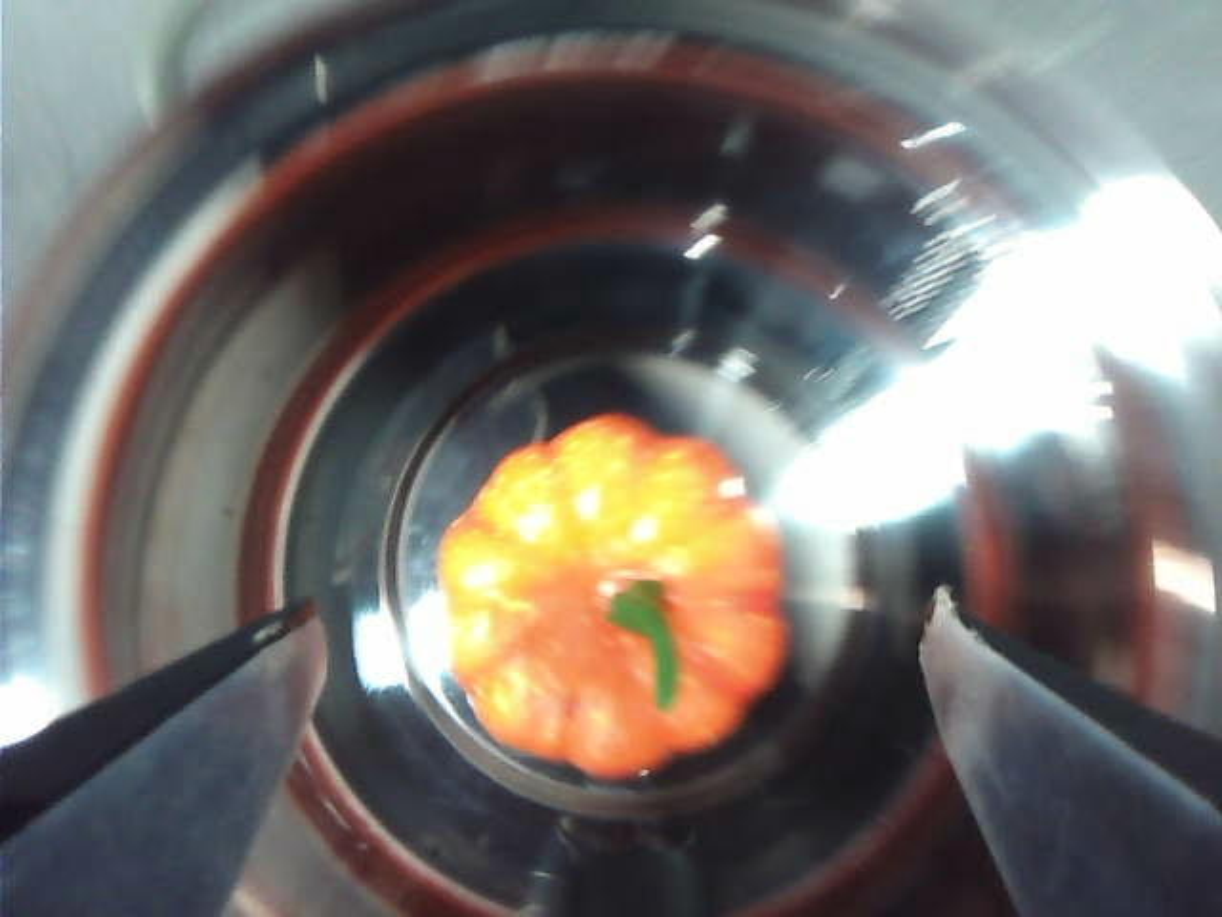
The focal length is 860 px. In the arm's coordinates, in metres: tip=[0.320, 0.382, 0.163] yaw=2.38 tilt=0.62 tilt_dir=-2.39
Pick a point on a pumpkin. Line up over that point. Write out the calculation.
Pumpkin: at (611, 595)
Spot straight below the gripper: (611, 638)
Gap right in the picture ≈ 0.000 m
Gap up in the picture ≈ 0.009 m
Picture right, in the arm's axes = (cos(yaw), sin(yaw)) = (cos(2.38), sin(2.38)) = (-0.724, 0.690)
Picture up, in the arm's axes = (-sin(yaw), cos(yaw)) = (-0.690, -0.724)
Move = gap right · picture right + gap up · picture up = 0.000 · (-0.724, 0.690) + 0.009 · (-0.690, -0.724) = (-0.006, -0.007) m
Goal = tip + move = (0.320, 0.382) + (-0.006, -0.007) = (0.314, 0.375) m
Length of the move = √((-0.006)² + (-0.007)²) = 0.009 m
Lined up before the move (within 0.02 m)? 0.009 < 0.02, so yes
